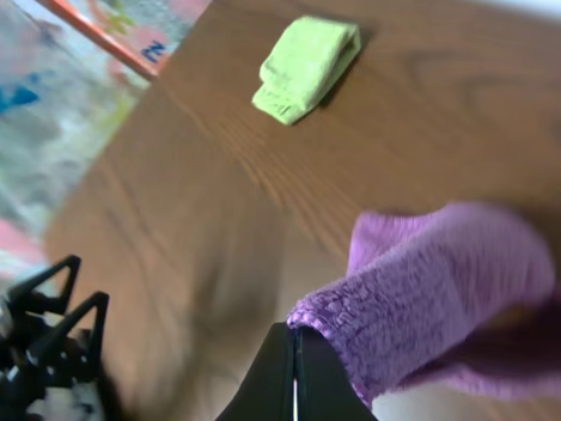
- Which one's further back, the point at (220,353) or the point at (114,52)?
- The point at (114,52).
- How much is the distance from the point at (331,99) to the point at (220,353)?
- ~37.1 centimeters.
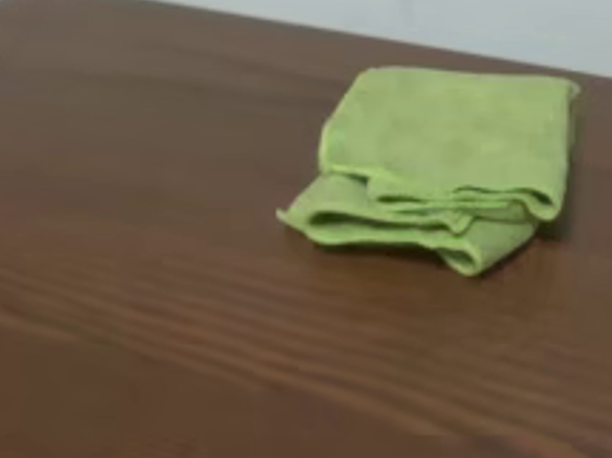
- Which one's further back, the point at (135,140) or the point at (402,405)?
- The point at (135,140).
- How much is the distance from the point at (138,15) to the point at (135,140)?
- ~20.0 centimeters.
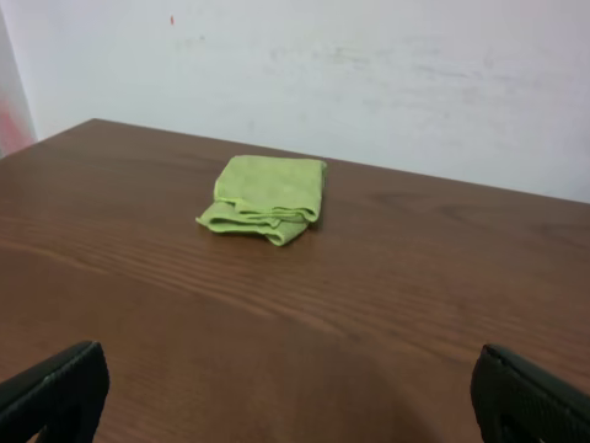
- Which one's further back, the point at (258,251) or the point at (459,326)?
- The point at (258,251).
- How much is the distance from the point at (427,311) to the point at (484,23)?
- ~39.2 centimeters.
